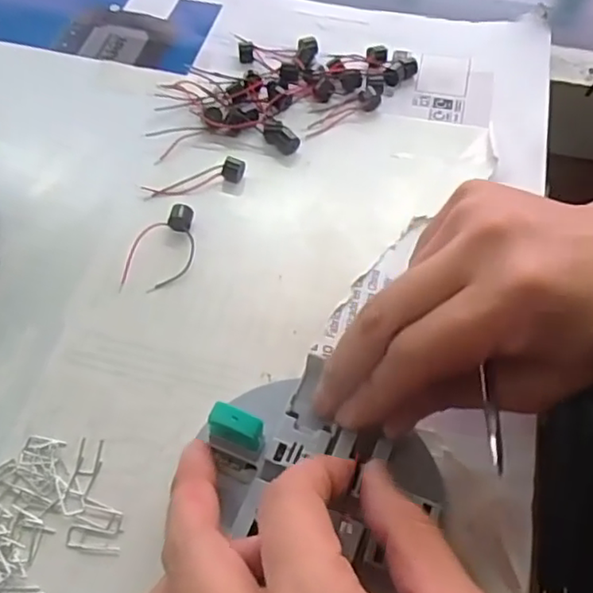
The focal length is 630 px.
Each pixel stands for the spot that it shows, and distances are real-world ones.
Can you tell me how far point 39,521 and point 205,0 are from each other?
35.7 cm

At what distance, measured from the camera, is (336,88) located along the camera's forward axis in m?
0.39

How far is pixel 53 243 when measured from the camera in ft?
1.05

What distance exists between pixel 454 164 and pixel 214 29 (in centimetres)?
18.8

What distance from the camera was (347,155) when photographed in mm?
367

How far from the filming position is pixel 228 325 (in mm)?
302

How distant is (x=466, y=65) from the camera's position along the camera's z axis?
40.7 cm

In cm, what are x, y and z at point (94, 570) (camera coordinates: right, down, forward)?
(-7.7, 10.4, 24.0)

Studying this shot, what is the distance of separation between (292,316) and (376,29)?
233 mm

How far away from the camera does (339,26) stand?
43.1cm

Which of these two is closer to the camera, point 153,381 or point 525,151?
point 153,381

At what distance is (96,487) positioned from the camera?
0.26 meters

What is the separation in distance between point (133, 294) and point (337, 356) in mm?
119

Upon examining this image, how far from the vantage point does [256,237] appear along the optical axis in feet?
1.09

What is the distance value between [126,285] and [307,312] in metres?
0.09

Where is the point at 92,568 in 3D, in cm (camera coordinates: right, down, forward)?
(-7.7, 10.3, 24.0)

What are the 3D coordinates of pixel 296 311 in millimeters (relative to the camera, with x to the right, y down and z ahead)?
(0, 7, 307)

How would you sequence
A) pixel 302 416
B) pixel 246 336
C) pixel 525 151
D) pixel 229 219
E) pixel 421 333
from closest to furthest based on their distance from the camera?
1. pixel 421 333
2. pixel 302 416
3. pixel 246 336
4. pixel 229 219
5. pixel 525 151

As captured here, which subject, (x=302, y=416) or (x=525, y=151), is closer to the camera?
(x=302, y=416)

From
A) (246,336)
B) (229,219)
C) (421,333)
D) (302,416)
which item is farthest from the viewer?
(229,219)

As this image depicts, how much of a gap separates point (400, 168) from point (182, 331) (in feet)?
0.51

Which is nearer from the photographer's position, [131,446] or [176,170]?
[131,446]

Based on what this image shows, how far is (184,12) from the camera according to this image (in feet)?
1.43
